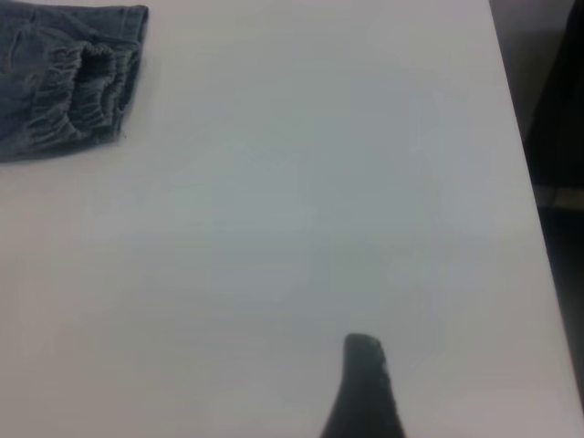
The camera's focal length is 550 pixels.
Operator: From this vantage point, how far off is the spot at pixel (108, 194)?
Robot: 0.515 meters
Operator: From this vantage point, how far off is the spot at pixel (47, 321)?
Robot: 0.447 meters
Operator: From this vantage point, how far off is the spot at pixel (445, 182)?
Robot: 0.509 meters
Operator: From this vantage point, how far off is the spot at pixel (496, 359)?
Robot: 0.417 meters
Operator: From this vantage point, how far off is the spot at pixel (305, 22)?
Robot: 0.642 meters
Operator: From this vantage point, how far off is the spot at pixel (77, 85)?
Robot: 0.533 meters
